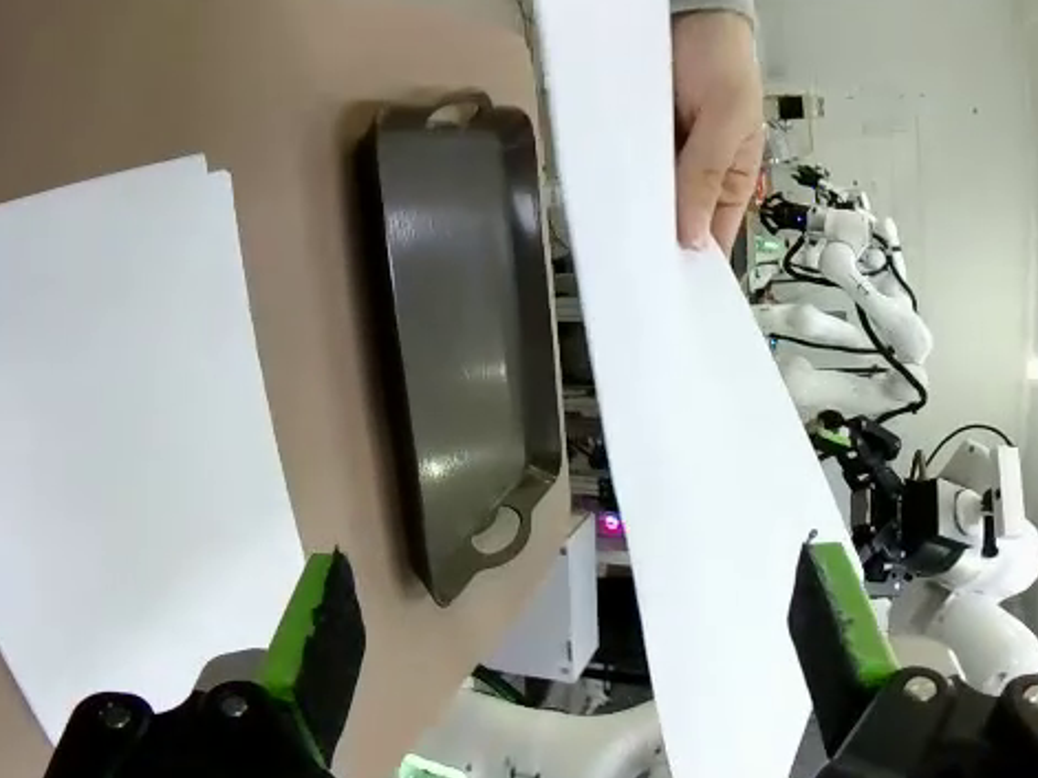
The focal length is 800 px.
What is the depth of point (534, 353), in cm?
80.4
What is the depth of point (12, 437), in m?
0.29
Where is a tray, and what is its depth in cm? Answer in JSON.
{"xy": [450, 170], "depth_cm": 66.1}
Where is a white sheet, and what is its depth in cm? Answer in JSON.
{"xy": [67, 336], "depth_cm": 31.8}
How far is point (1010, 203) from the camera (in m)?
4.59
